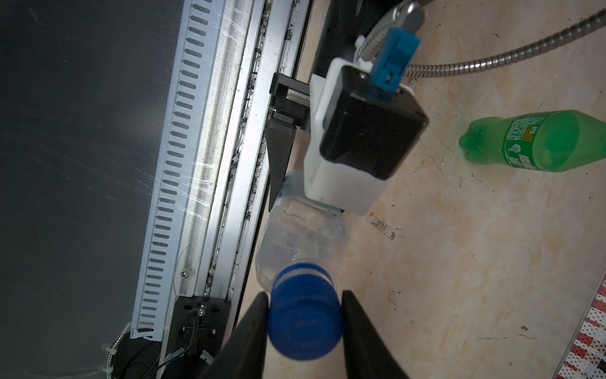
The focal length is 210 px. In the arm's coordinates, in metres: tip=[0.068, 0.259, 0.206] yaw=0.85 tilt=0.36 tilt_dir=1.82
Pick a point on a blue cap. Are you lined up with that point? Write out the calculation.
Blue cap: at (303, 322)
Going straight down, the gripper lands at: (306, 307)
Error right in the image ~ -0.003 m
Error up in the image ~ 0.002 m
Image right, in the arm's axes = (cos(yaw), sin(yaw)) = (cos(0.85), sin(0.85)) = (0.660, 0.751)
Image up, in the arm's axes = (-sin(yaw), cos(yaw)) = (-0.751, 0.660)
Move = error right * image right + error up * image up = -0.003 * (0.660, 0.751) + 0.002 * (-0.751, 0.660) = (-0.003, -0.001) m
Target = tip + move = (0.068, 0.259) + (-0.003, -0.001) = (0.065, 0.258) m
Length of the move = sqrt((-0.003)**2 + (-0.001)**2) = 0.003 m
Lined up (within 0.02 m)? 0.003 < 0.02, so yes
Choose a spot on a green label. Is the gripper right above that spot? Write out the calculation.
Green label: at (521, 144)
Going straight down, the gripper lands at: (306, 307)
Error right in the image ~ 0.271 m
Error up in the image ~ 0.070 m
Image right, in the arm's axes = (cos(yaw), sin(yaw)) = (cos(0.85), sin(0.85)) = (0.660, 0.751)
Image up, in the arm's axes = (-sin(yaw), cos(yaw)) = (-0.751, 0.660)
Move = error right * image right + error up * image up = 0.271 * (0.660, 0.751) + 0.070 * (-0.751, 0.660) = (0.126, 0.250) m
Target = tip + move = (0.068, 0.259) + (0.126, 0.250) = (0.194, 0.509) m
Length of the move = sqrt(0.126**2 + 0.250**2) = 0.280 m
Lined up (within 0.02 m)? 0.280 >= 0.02, so no
